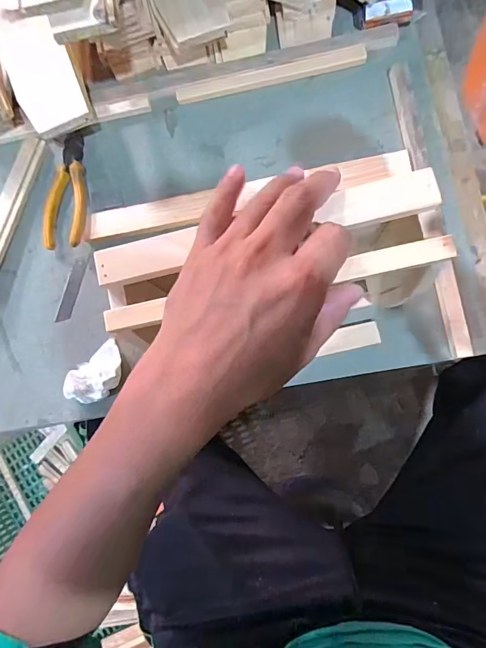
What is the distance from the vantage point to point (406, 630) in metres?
0.356

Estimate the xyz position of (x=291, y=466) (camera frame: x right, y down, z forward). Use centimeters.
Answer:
(10.9, 32.4, 91.7)

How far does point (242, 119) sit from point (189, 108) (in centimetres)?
6.7

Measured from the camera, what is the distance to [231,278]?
21.3 centimetres

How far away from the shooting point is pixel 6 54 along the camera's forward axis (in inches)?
17.94

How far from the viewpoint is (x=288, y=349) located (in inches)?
8.51

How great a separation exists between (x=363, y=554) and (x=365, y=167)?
1.355 ft

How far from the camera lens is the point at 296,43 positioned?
482mm

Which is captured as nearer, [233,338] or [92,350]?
[233,338]

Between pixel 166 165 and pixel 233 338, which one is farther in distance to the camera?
pixel 166 165

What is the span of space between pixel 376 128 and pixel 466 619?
51.4 centimetres

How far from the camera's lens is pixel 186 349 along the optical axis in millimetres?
219

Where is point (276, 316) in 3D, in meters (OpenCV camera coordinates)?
(0.017, -0.004, 0.205)

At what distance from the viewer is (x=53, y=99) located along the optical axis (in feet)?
1.517

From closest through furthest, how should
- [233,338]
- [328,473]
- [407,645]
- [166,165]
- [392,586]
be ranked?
1. [233,338]
2. [407,645]
3. [392,586]
4. [166,165]
5. [328,473]

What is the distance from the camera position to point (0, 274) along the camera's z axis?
1.634 feet

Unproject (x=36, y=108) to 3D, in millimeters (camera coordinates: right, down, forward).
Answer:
(-230, -240, 450)

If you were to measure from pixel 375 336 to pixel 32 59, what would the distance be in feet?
1.650

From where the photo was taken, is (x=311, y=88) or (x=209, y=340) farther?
(x=311, y=88)

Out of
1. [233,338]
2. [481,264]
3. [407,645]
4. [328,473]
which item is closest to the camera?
[233,338]

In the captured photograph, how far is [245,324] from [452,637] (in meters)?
0.376

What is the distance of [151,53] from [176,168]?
0.139 meters

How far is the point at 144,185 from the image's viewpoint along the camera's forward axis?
49.6 centimetres
